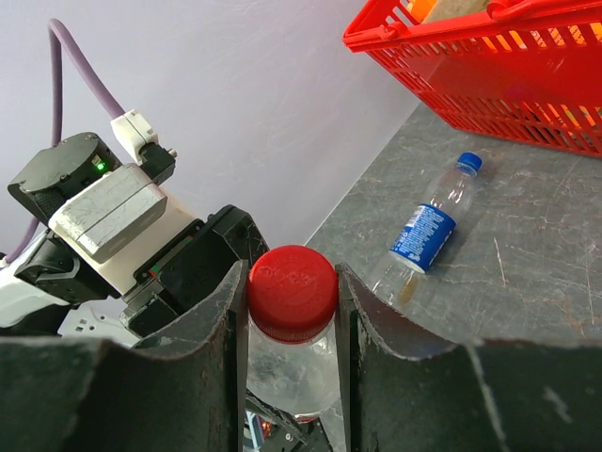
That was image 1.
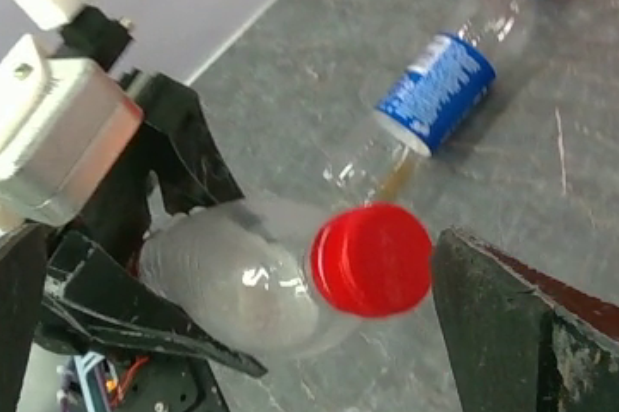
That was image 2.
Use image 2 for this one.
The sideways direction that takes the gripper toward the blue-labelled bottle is right.
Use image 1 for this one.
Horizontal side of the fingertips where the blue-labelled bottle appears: right
